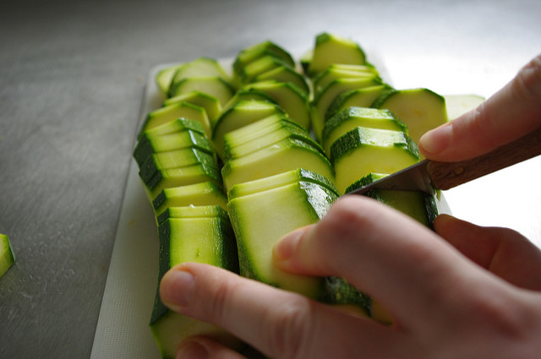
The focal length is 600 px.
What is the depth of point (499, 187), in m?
0.40
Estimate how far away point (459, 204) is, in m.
0.38
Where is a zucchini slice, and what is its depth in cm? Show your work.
Pixel: (370, 154)
Edges: (332, 163), (416, 144)
Apparent size = sqrt((416 - 332)^2 + (163 - 144)^2) = 86 px
Real size ≈ 4.8 cm
Distance from the camera = focal length * real size / apparent size = 600 * 4.8 / 86 = 33.5 cm
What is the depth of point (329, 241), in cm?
22.6
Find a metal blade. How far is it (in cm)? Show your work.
Pixel: (403, 180)
Edges: (347, 193), (429, 176)
Apparent size = sqrt((429 - 347)^2 + (193 - 176)^2) = 84 px
Real size ≈ 4.3 cm
Distance from the camera = focal length * real size / apparent size = 600 * 4.3 / 84 = 30.7 cm
